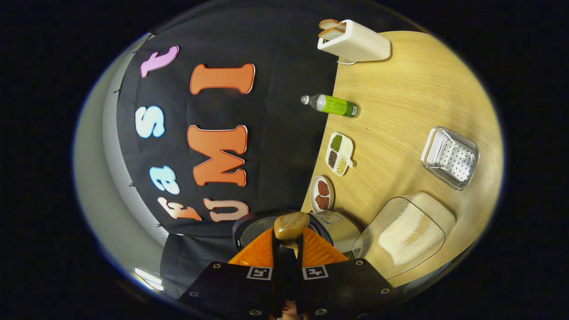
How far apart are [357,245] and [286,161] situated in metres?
0.60

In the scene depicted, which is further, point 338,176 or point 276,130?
point 276,130

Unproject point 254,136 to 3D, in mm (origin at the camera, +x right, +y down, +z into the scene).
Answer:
(-152, -137, 707)

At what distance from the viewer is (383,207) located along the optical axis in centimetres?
31.0

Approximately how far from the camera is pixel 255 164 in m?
0.79

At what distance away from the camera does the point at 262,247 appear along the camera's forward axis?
0.283 ft

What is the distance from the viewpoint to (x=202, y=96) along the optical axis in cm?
55.7

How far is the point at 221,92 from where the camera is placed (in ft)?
1.87

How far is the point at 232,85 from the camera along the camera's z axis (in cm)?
56.4

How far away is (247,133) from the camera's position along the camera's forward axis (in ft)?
2.28

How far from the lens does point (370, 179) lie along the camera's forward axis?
15.38 inches

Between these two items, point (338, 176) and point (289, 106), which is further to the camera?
point (289, 106)

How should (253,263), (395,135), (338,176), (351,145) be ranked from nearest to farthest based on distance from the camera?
(253,263), (395,135), (351,145), (338,176)

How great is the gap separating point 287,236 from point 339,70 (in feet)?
2.38

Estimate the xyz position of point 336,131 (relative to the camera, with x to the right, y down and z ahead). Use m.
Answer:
(0.231, -0.143, 0.608)

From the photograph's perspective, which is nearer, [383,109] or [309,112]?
[383,109]

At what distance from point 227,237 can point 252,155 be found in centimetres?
92.5

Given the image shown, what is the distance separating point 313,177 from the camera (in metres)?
0.87

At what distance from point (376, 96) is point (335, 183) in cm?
44.2

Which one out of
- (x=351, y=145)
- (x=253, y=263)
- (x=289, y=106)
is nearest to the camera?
(x=253, y=263)

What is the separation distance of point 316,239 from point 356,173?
17.10 inches

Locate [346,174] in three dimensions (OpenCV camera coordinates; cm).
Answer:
(24.4, 6.5, 52.6)

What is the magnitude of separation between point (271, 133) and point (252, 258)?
2.246 ft
